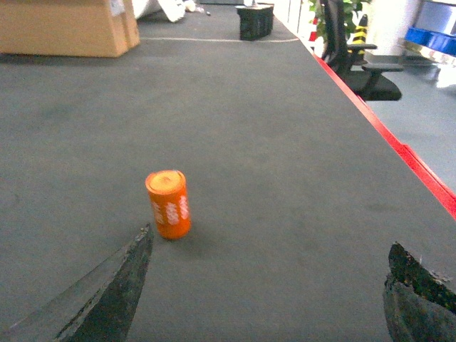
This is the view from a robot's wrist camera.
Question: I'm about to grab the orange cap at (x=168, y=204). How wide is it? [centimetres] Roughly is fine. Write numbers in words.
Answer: four centimetres

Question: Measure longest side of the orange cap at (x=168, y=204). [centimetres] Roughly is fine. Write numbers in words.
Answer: nine centimetres

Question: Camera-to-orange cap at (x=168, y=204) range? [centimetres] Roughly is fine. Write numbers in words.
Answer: thirty-three centimetres

